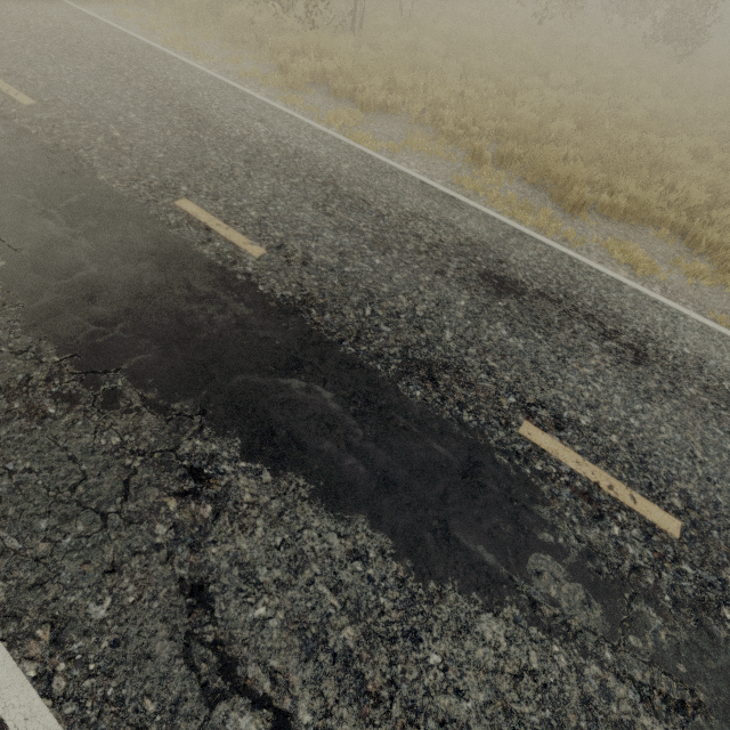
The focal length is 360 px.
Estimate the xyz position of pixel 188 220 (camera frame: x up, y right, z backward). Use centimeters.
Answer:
(182, -222, -460)

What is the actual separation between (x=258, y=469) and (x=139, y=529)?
2.90 ft

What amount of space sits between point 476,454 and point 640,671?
1748 mm

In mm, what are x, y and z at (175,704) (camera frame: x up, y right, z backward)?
(-1979, -1108, -2129)

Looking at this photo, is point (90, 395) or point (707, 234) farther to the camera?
point (707, 234)

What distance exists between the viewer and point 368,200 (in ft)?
18.4

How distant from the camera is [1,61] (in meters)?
6.43

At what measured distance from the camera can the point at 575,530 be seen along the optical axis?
3.00m

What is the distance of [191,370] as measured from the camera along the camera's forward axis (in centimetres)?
337

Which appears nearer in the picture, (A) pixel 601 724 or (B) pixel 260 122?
(A) pixel 601 724

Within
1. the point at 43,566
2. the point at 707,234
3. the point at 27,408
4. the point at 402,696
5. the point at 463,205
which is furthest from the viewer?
the point at 707,234

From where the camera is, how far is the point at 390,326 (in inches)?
159

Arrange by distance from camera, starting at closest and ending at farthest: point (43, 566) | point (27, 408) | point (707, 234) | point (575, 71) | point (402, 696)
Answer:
point (402, 696)
point (43, 566)
point (27, 408)
point (707, 234)
point (575, 71)

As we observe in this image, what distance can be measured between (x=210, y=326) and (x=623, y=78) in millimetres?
17734

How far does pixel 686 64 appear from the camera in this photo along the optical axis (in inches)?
638

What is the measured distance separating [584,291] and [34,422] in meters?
6.29

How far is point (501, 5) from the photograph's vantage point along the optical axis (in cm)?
1673

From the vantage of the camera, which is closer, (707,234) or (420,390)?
(420,390)

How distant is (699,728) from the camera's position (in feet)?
7.75

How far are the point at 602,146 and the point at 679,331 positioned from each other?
5.34m

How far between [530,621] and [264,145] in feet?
23.5

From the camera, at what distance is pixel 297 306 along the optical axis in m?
4.01

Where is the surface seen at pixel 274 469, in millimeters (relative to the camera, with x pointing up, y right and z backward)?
(-844, -734, -2953)
